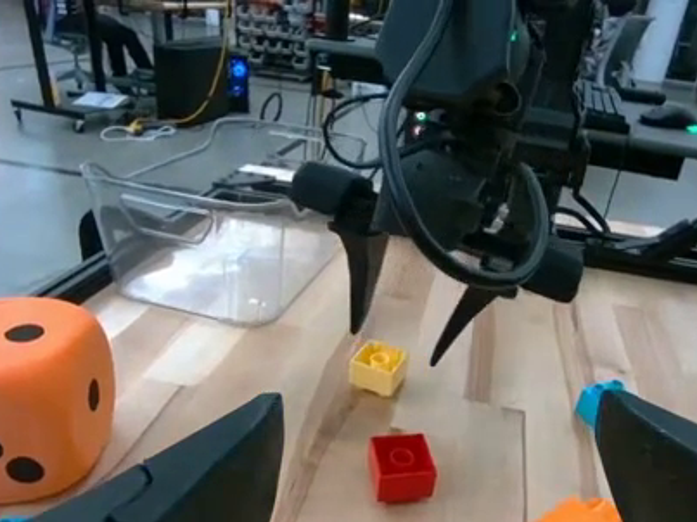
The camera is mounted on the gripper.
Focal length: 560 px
Query: Compute the displacement from the fingertips to the small red brick in the end-effector frame.
Result: Relative to the jaws and in their own frame, the small red brick is 7 millimetres left, 126 millimetres down and 161 millimetres forward.
